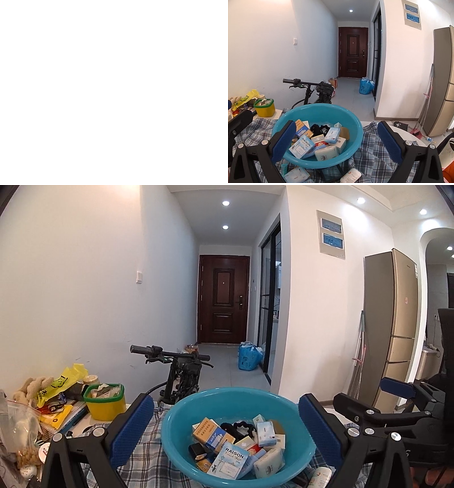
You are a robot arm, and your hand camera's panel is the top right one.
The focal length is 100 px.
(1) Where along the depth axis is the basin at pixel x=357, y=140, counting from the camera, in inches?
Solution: 11.5 in
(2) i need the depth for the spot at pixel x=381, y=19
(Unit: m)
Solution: 1.238 m
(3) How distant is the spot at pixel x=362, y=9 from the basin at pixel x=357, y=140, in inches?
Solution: 124.9 in
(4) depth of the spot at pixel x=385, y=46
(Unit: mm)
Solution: 1249 mm
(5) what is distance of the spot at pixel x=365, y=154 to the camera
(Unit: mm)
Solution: 301 mm
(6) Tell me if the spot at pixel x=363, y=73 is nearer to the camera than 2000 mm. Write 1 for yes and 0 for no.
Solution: 0
